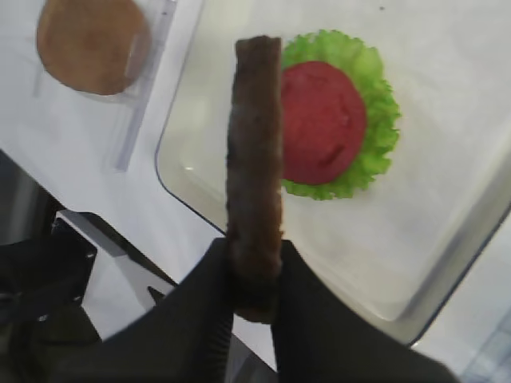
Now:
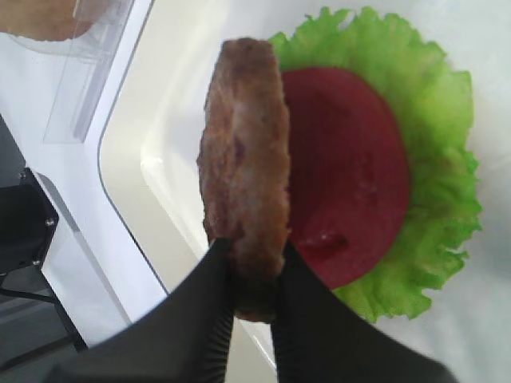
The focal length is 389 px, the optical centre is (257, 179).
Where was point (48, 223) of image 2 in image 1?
[88, 256]
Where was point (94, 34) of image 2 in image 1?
[135, 87]
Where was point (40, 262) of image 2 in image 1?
[80, 296]
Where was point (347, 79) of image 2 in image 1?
[319, 64]
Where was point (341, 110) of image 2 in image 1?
[320, 80]
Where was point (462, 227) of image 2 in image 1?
[392, 117]
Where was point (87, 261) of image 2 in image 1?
[127, 280]
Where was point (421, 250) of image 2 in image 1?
[376, 137]
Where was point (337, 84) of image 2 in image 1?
[314, 68]
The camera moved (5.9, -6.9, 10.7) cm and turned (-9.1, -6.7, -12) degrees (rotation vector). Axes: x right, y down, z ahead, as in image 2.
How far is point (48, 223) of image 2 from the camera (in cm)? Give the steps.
In image 1: (88, 256)
Lens distortion: small
Without the rotation = (88, 256) rotated by (9.1, 6.7, 12) degrees = (136, 162)
Shift in x = 136 - 48 = 88 px
Pixels from centre = 136 - 257 = -121 px
Depth = (focal length * move right - pixels from centre * move ahead) / shift = (389 * 5.9 - (-121) * 10.7) / 88 = (2295.1 - (-1294.7)) / 88 = 3589.8 / 88 = 40.8 cm
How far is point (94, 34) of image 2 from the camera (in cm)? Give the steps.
In image 1: (135, 87)
Lens distortion: small
Without the rotation = (135, 87) rotated by (9.1, 6.7, 12) degrees = (207, 3)
Shift in x = 207 - 94 = 113 px
Pixels from centre = 207 - 257 = -50 px
Depth = (focal length * move right - pixels from centre * move ahead) / shift = (389 * 5.9 - (-50) * 10.7) / 113 = (2295.1 - (-535)) / 113 = 2830.1 / 113 = 25.0 cm
